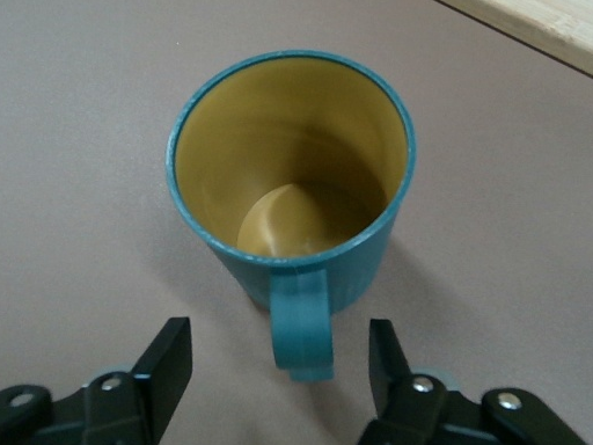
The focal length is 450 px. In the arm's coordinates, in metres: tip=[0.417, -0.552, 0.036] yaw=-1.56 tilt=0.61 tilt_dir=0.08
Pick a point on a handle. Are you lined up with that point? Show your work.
Handle: pixel (304, 337)
Spot straight below the gripper: (278, 355)
Offset right in the image ≈ 0.012 m
Offset up in the image ≈ -0.001 m
Image right, in the arm's axes = (cos(yaw), sin(yaw)) = (cos(-1.56), sin(-1.56)) = (0.011, -1.000)
Image up, in the arm's axes = (-sin(yaw), cos(yaw)) = (1.000, 0.011)
Move = offset right × image right + offset up × image up = 0.012 × (0.011, -1.000) + (-0.001) × (1.000, 0.011) = (-0.001, -0.012) m
New position = tip + move = (0.417, -0.552) + (-0.001, -0.012) = (0.416, -0.564) m
Distance to move = √((-0.001)² + (-0.012)²) = 0.012 m
Lined up (within 0.02 m)? 0.012 < 0.02, so yes
